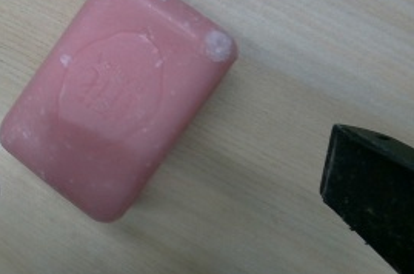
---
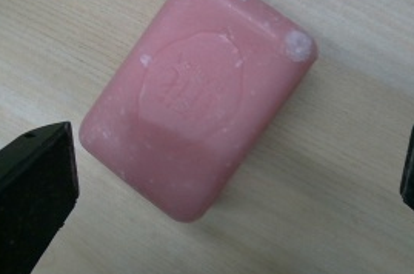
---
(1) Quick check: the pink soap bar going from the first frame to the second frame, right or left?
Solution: right
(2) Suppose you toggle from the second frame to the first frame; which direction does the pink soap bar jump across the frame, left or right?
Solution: left
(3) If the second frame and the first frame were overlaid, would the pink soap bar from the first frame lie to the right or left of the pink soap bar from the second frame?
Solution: left
